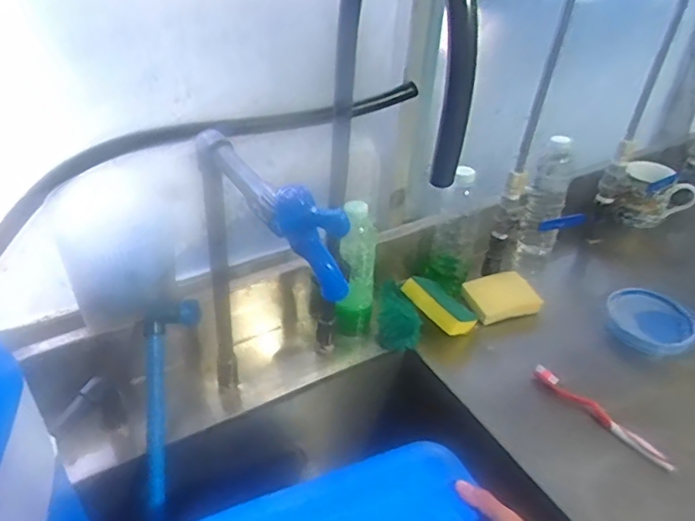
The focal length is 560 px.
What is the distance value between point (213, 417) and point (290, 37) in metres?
0.524

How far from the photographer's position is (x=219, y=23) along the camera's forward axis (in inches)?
26.96

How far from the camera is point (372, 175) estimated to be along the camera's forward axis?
0.924 m

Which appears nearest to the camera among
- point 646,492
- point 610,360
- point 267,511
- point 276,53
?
point 267,511

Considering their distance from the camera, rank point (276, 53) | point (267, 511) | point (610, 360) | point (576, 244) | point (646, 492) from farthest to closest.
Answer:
point (576, 244) → point (610, 360) → point (276, 53) → point (646, 492) → point (267, 511)

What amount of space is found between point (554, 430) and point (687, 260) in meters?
0.652

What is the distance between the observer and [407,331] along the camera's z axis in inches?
31.29

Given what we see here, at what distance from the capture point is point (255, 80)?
0.746 metres

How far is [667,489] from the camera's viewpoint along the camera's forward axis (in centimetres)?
66.4

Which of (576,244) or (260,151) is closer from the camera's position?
(260,151)

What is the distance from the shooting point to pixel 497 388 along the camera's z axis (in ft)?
2.545

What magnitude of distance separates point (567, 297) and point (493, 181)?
0.250 meters

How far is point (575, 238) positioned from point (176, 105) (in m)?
0.715

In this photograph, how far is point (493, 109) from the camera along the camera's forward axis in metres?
0.983

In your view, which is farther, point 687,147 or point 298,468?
point 687,147

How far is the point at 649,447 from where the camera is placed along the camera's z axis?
69.9 cm

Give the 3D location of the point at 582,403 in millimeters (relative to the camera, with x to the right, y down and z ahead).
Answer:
(301, 184, 748)

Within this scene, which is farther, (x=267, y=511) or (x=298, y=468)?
(x=298, y=468)

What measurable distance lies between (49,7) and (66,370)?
0.413m

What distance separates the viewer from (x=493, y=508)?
543 millimetres

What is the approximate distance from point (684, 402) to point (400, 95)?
56.6 centimetres

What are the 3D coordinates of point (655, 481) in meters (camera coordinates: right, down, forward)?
(0.351, 0.254, 0.672)

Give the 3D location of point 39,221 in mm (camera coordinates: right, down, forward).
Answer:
(-396, -50, 700)
